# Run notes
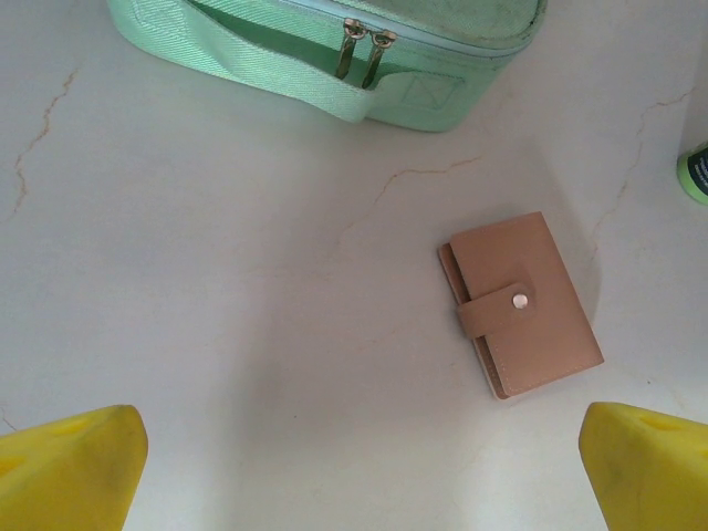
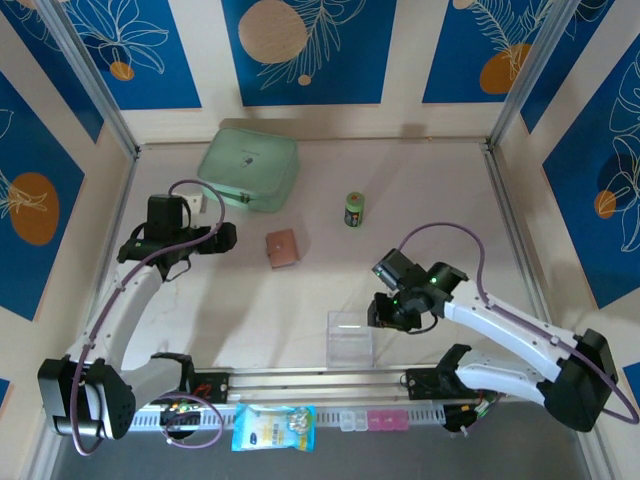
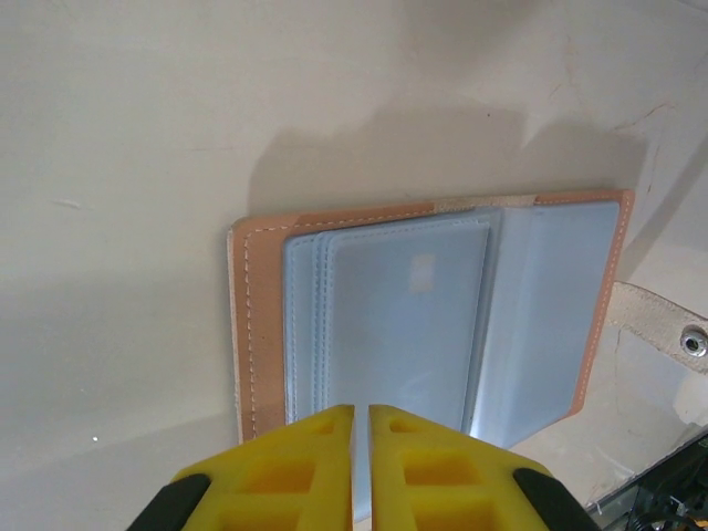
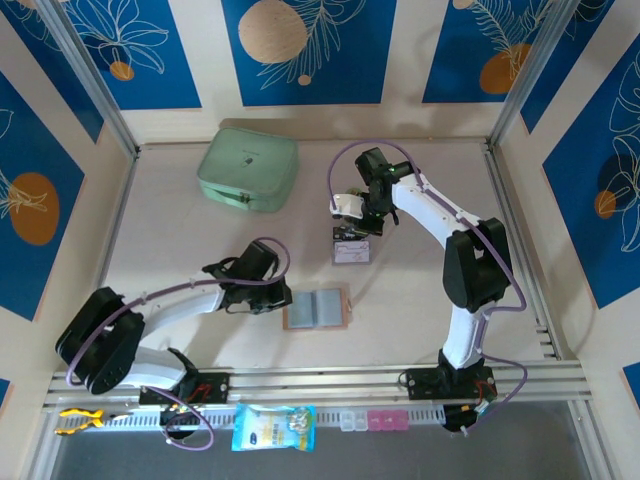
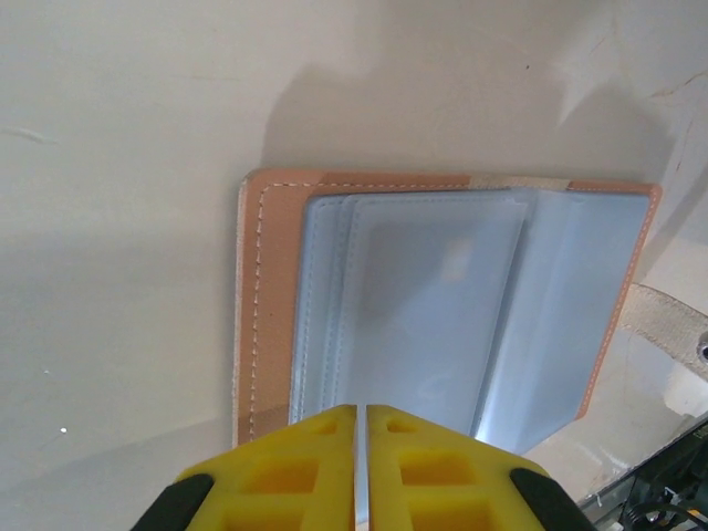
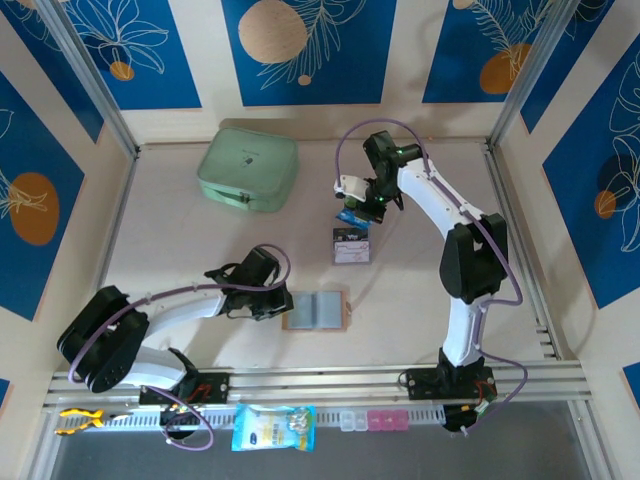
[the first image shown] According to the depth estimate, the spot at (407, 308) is 10.7 inches from the camera.
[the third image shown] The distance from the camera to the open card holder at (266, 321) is 4.1 inches.
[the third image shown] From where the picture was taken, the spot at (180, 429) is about 4.2 inches away.
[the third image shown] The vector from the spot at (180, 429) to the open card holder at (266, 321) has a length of 1.4 inches.
